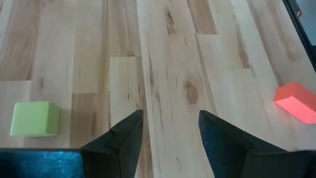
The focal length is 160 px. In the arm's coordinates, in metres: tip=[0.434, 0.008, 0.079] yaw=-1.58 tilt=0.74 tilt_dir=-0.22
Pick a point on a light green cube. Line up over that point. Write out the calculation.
Light green cube: pixel (34, 119)
Where the gripper would land: (154, 133)
Offset right in the picture: about -0.117 m
Offset up in the picture: about 0.007 m
Picture right, in the arm's axes = (cos(yaw), sin(yaw)) = (cos(-1.58), sin(-1.58)) = (-0.009, -1.000)
Picture up, in the arm's axes = (-sin(yaw), cos(yaw)) = (1.000, -0.009)
Move = offset right * picture right + offset up * picture up = -0.117 * (-0.009, -1.000) + 0.007 * (1.000, -0.009) = (0.008, 0.117) m
Target = tip + move = (0.434, 0.008) + (0.008, 0.117) = (0.442, 0.125) m
Distance to move = sqrt(0.008^2 + 0.117^2) = 0.117 m
Lined up to begin with (within 0.02 m)? 0.117 >= 0.02, so no
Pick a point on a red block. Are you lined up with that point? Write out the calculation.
Red block: pixel (296, 101)
Where the gripper would land: (154, 133)
Offset right in the picture: about 0.196 m
Offset up in the picture: about 0.043 m
Picture right, in the arm's axes = (cos(yaw), sin(yaw)) = (cos(-1.58), sin(-1.58)) = (-0.009, -1.000)
Picture up, in the arm's axes = (-sin(yaw), cos(yaw)) = (1.000, -0.009)
Move = offset right * picture right + offset up * picture up = 0.196 * (-0.009, -1.000) + 0.043 * (1.000, -0.009) = (0.041, -0.196) m
Target = tip + move = (0.434, 0.008) + (0.041, -0.196) = (0.475, -0.188) m
Distance to move = sqrt(0.041^2 + (-0.196)^2) = 0.200 m
Lined up (within 0.02 m)? 0.200 >= 0.02, so no
